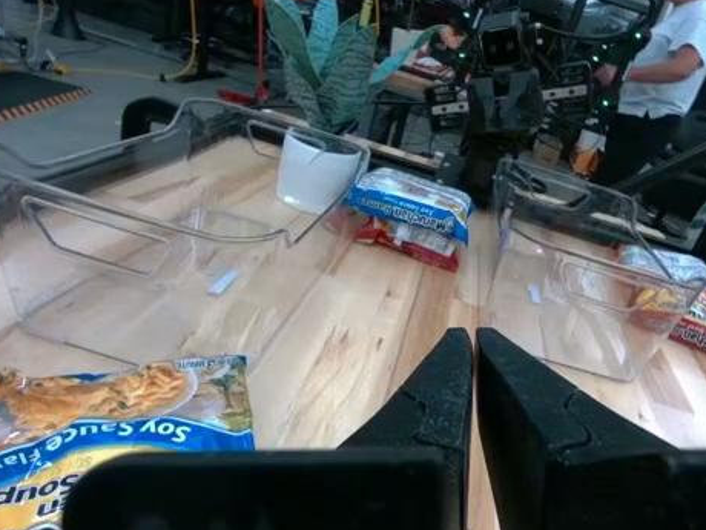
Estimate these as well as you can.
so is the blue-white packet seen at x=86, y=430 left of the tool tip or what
Yep.

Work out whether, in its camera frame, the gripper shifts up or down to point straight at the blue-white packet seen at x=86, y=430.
down

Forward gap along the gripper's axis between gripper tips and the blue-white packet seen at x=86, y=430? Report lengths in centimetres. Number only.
8.4

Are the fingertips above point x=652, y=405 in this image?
Yep.

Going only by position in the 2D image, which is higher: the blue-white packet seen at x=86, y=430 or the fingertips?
The fingertips.

